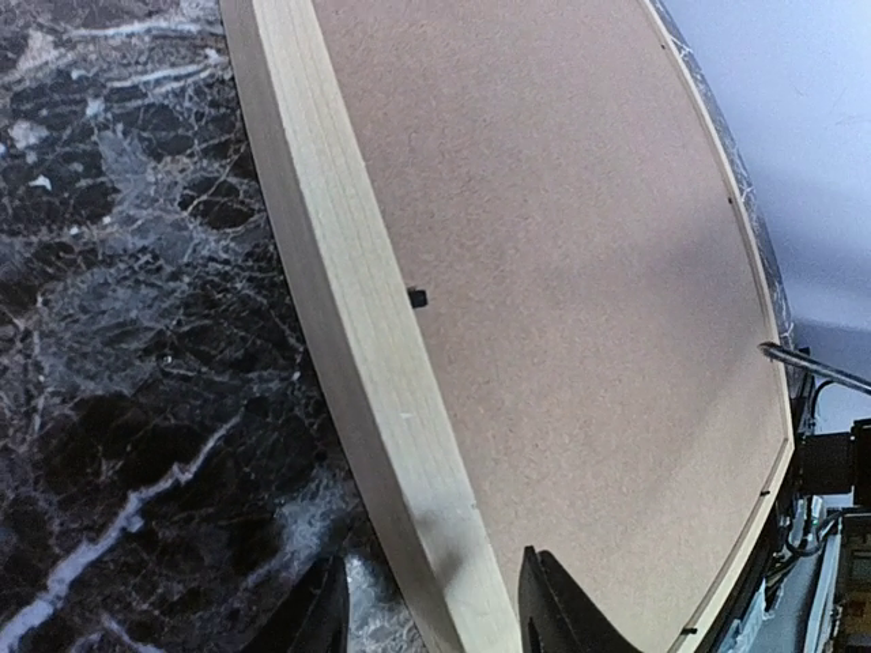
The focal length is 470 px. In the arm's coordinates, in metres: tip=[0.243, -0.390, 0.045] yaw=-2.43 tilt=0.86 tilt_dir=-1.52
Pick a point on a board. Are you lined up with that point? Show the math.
Board: pixel (515, 159)
Going straight down, the gripper lands at: (402, 562)
Offset right in the picture ~ 0.050 m
Offset up in the picture ~ 0.127 m
Picture right, in the arm's axes = (cos(yaw), sin(yaw)) = (cos(-2.43), sin(-2.43)) = (-0.757, -0.653)
Picture up, in the arm's axes = (-sin(yaw), cos(yaw)) = (0.653, -0.757)
Move = offset right * picture right + offset up * picture up = 0.050 * (-0.757, -0.653) + 0.127 * (0.653, -0.757) = (0.045, -0.129) m
Target = tip + move = (0.243, -0.390) + (0.045, -0.129) = (0.288, -0.519) m
Length of the move = sqrt(0.045**2 + (-0.129)**2) = 0.137 m
Lined up (within 0.02 m)? 0.137 >= 0.02, so no
